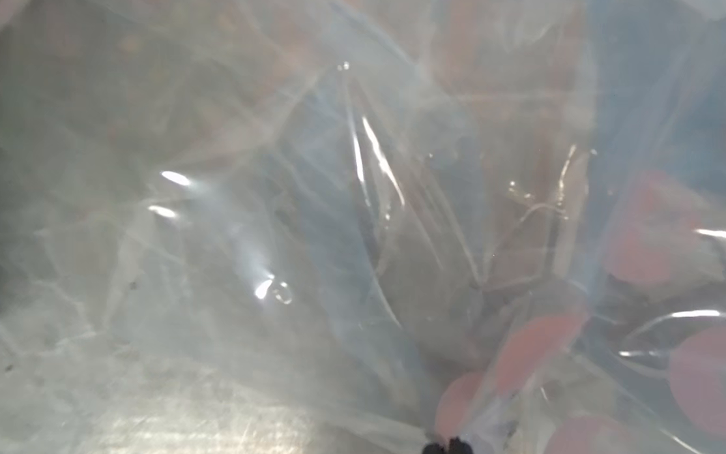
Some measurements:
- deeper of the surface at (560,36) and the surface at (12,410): surface at (12,410)
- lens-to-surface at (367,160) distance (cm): 11.3
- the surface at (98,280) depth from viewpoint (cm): 12.3
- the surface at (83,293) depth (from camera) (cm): 12.4
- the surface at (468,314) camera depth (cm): 11.4
